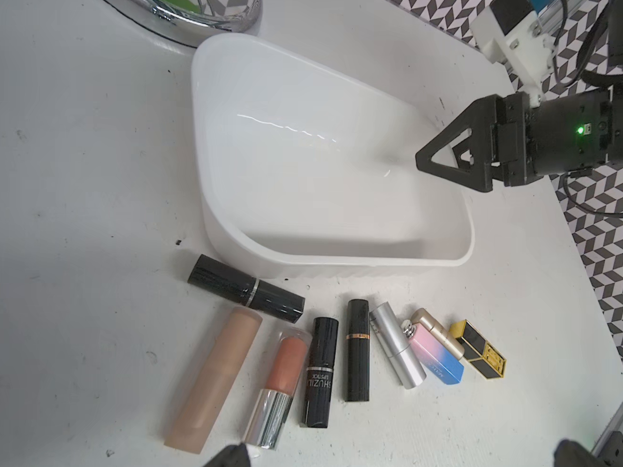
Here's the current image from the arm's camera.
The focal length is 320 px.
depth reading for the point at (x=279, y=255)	219 millimeters
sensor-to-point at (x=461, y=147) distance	286 millimeters
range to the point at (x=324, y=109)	334 millimeters
